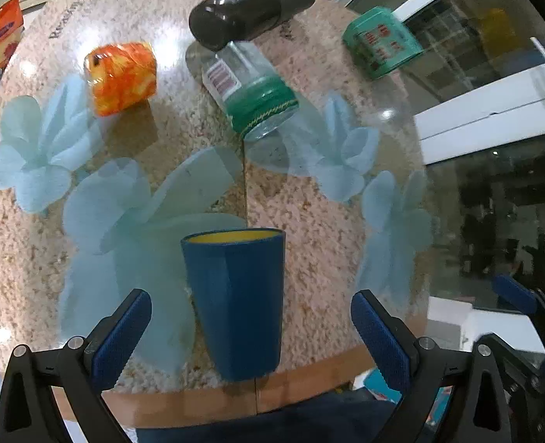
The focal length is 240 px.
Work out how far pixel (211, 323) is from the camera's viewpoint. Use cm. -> Approximately 15.0 centimeters.
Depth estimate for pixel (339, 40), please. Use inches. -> Approximately 11.9 inches.
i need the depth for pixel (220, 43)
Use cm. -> Approximately 19.0 centimeters.
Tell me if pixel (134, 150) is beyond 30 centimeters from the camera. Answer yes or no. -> No.
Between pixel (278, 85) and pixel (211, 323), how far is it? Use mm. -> Approximately 188 millimeters.
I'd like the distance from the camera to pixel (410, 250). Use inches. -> Approximately 12.7 inches.
